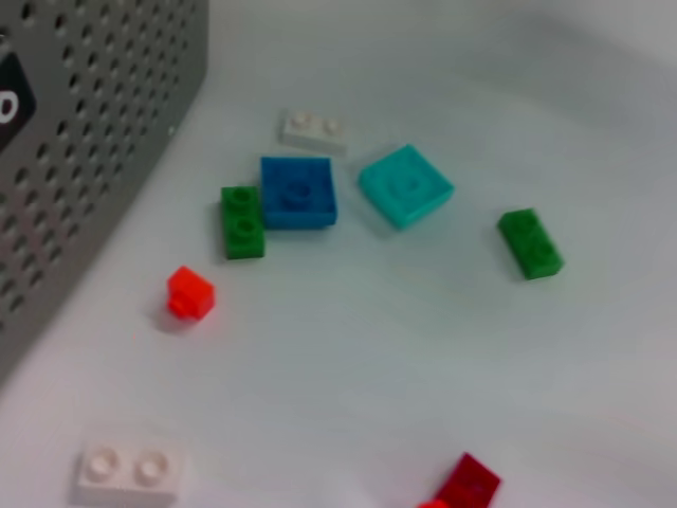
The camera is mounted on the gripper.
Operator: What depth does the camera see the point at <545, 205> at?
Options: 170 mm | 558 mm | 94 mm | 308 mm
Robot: 308 mm
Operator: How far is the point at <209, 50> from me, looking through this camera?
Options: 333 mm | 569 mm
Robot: 333 mm
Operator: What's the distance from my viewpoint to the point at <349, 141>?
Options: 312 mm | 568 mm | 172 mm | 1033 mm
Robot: 312 mm
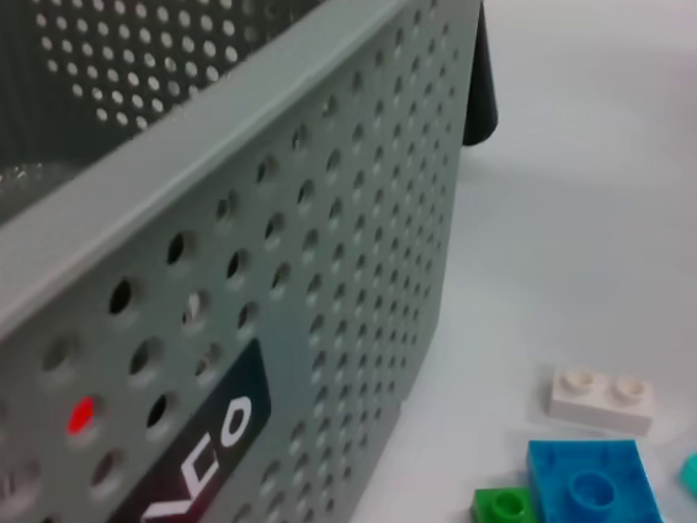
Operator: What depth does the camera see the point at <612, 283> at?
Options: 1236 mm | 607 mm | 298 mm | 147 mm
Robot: 298 mm
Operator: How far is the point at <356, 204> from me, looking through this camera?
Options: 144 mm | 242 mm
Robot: 144 mm
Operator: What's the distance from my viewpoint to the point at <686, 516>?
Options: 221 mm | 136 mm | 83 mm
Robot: 221 mm
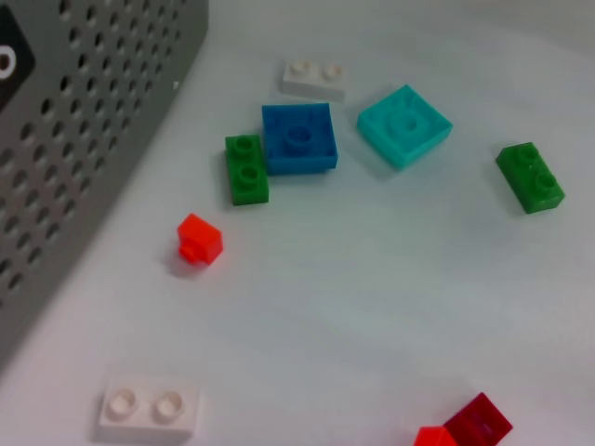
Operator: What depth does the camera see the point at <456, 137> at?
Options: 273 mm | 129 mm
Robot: 273 mm
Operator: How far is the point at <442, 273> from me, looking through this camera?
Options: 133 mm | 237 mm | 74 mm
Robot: 237 mm
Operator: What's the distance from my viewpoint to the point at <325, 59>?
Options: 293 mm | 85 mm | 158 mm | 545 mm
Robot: 293 mm
